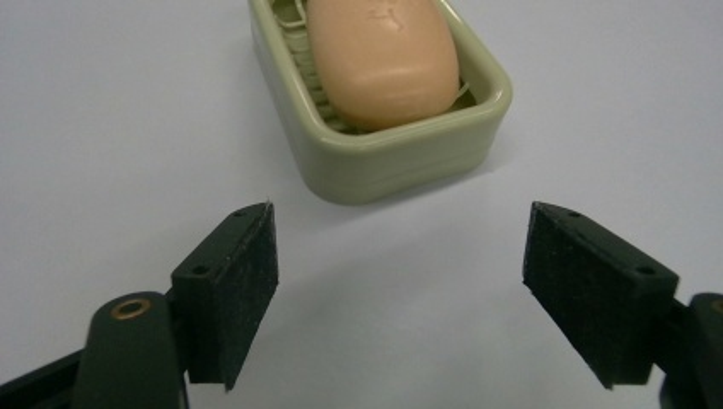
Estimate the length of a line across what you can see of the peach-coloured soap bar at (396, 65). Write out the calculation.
Physical size ~ 5.3 cm
Opposite edges: (316, 65), (457, 65)
Size in the image = 457 - 316 = 141 px
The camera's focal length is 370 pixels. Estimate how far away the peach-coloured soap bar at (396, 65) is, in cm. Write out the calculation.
Depth = focal length * physical size / size in the image = 370 * 5.3 / 141 = 13.9 cm
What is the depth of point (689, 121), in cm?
18.1
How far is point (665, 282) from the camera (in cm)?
6.4
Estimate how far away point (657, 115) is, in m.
0.182
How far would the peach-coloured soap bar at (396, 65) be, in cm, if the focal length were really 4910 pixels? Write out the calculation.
Depth = focal length * physical size / size in the image = 4910 * 5.3 / 141 = 184.6 cm
